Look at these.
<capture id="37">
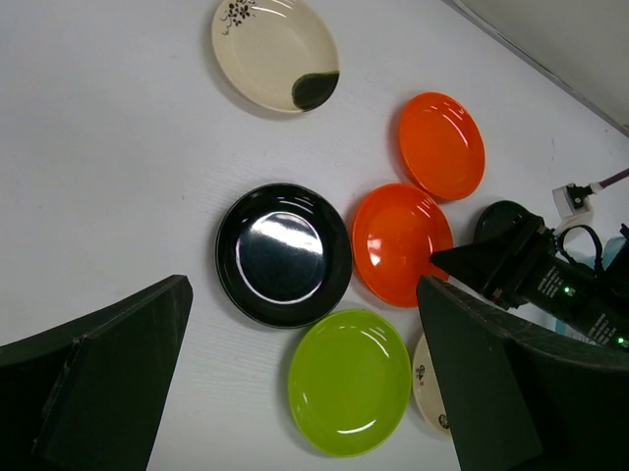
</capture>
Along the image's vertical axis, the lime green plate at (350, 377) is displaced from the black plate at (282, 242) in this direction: down.
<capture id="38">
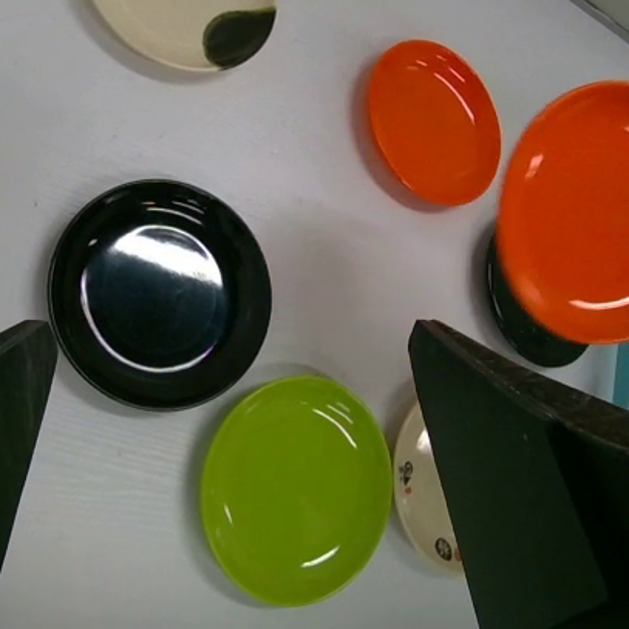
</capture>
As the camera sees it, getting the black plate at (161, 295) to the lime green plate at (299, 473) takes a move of 0.093 metres to the right, 0.125 metres down and 0.022 metres forward.
